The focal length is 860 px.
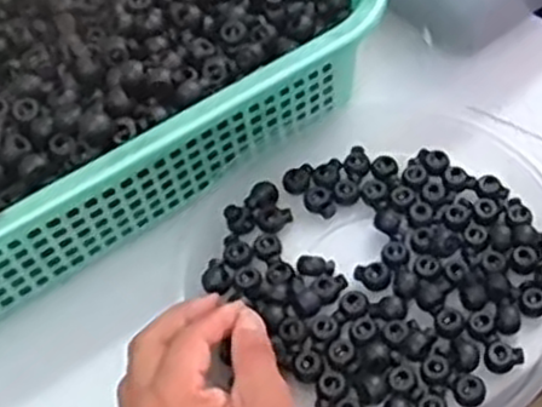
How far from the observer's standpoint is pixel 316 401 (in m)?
0.484

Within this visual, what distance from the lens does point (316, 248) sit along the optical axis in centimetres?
54.1

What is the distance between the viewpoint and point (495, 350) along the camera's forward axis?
47.2 cm

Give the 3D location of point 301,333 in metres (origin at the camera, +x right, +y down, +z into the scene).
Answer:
(0.020, 0.075, 0.504)

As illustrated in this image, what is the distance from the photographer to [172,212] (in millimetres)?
562

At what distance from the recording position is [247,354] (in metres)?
0.453

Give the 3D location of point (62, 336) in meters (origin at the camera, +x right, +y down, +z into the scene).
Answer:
(-0.115, 0.076, 0.532)

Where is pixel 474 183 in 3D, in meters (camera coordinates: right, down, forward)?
(0.133, -0.013, 0.547)

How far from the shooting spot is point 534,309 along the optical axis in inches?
19.19

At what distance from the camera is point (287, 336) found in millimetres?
504

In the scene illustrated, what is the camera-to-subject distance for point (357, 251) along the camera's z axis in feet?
1.744

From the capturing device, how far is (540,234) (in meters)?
0.512
